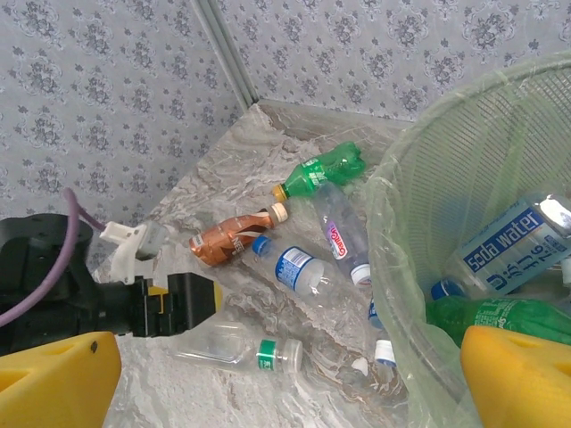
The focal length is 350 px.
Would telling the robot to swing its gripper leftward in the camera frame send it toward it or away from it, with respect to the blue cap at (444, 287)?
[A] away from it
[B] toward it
[A] away from it
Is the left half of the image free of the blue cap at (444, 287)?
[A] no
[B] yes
[B] yes
